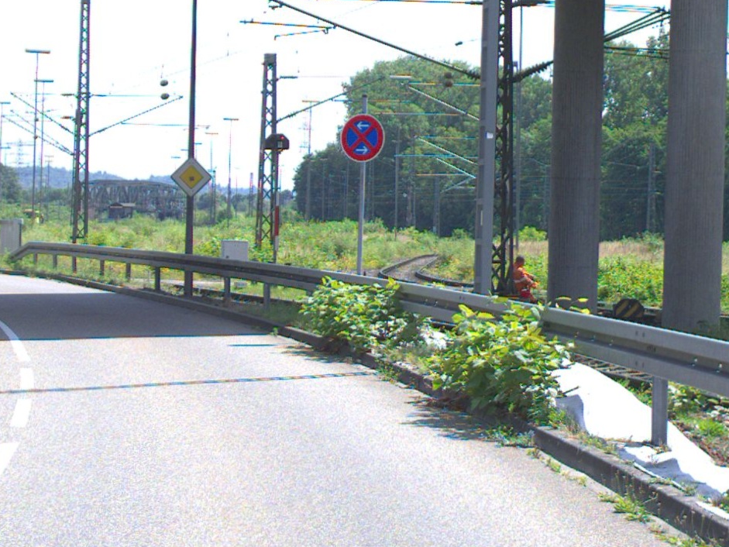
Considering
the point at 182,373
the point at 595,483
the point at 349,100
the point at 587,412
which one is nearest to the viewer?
the point at 595,483

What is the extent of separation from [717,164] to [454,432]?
27605mm

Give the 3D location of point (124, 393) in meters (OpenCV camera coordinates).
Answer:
(-2.07, 1.03, 22.88)

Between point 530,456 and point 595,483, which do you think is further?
point 530,456

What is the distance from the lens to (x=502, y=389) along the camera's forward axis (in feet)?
66.1

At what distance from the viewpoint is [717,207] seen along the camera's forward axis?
1796 inches

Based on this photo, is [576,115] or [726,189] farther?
[576,115]

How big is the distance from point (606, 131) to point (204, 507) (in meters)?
39.0

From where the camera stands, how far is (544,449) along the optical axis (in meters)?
17.3

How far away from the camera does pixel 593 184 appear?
52.5 meters

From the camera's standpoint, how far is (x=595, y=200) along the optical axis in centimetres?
5246

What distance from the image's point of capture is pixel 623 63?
52616mm

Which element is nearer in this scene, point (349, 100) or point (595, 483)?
point (595, 483)

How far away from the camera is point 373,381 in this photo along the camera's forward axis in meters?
24.3

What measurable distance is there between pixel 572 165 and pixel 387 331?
25.0 meters

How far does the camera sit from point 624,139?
173 feet

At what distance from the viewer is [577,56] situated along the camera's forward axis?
52.6 metres

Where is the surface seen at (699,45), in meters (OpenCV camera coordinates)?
(5.78, -3.92, 45.82)

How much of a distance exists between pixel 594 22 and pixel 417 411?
32554 millimetres

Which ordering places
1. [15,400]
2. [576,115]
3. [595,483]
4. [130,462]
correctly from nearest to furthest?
[595,483], [130,462], [15,400], [576,115]

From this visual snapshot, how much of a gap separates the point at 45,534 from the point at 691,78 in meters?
34.2

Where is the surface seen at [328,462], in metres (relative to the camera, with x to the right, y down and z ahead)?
(-0.23, 1.17, 16.48)

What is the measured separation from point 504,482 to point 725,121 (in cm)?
3100
